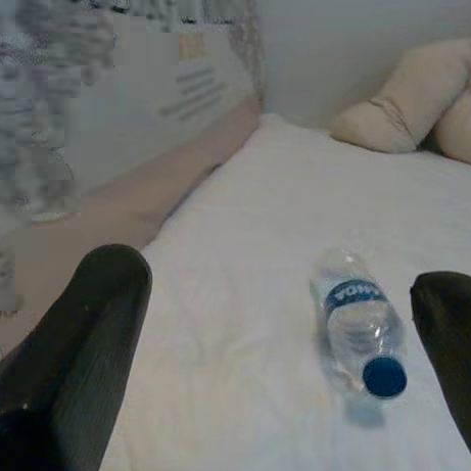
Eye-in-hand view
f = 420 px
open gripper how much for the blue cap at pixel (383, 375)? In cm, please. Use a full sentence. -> A gripper closing on the blue cap at pixel (383, 375) needs an opening of about 3.0 centimeters.
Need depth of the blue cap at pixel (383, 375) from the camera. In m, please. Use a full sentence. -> Measured from the camera, the blue cap at pixel (383, 375) is 0.305 meters away.
